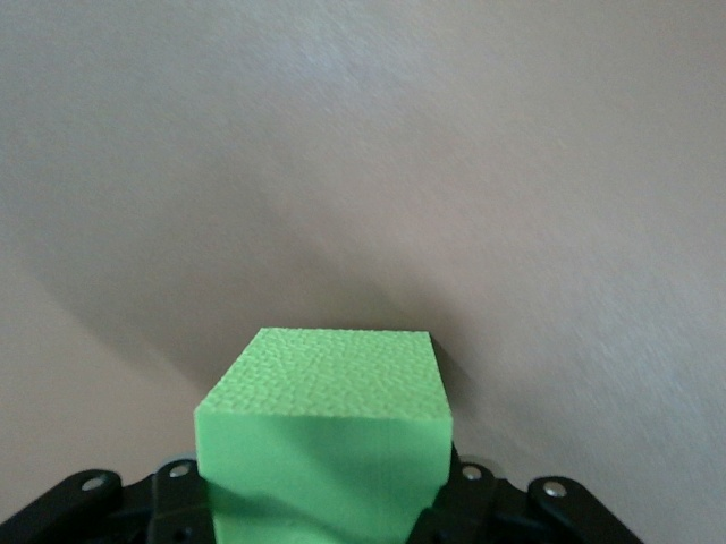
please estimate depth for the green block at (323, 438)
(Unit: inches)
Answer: 4.0 inches
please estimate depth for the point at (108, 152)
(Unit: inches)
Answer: 6.6 inches
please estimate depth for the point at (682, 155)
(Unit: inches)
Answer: 5.4 inches
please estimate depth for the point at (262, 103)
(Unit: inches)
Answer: 6.1 inches
